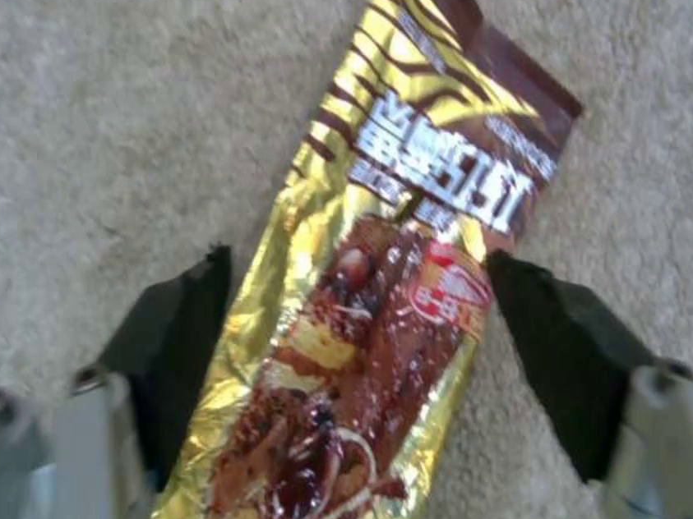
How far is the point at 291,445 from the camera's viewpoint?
10.2cm

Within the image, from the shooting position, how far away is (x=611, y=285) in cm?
13.3

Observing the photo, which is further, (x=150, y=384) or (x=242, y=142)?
(x=242, y=142)

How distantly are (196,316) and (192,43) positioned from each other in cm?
7.9

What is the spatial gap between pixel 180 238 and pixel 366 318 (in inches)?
2.60

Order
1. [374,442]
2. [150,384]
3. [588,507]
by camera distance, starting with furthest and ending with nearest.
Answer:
[588,507] → [374,442] → [150,384]

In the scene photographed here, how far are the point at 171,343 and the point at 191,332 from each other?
0.010m

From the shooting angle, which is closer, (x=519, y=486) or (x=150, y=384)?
(x=150, y=384)

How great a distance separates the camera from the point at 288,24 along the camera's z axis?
14.2 cm

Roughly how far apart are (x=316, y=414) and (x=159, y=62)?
10.3 cm

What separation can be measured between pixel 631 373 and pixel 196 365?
3.68 inches

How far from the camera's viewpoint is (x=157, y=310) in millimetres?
88

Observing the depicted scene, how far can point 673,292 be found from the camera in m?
0.138

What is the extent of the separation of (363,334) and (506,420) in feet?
0.169

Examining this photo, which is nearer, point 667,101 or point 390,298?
point 390,298

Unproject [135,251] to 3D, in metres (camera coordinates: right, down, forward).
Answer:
(-0.069, -0.002, 0.129)

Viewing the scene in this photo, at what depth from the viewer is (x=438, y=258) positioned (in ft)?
0.374

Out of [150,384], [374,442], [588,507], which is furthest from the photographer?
[588,507]

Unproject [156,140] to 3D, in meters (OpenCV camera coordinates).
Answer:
(-0.064, -0.030, 0.133)

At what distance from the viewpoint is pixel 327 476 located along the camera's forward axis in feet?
0.334

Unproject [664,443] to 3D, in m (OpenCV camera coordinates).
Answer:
(0.057, 0.025, 0.073)

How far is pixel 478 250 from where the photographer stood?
118mm

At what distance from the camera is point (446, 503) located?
117 mm
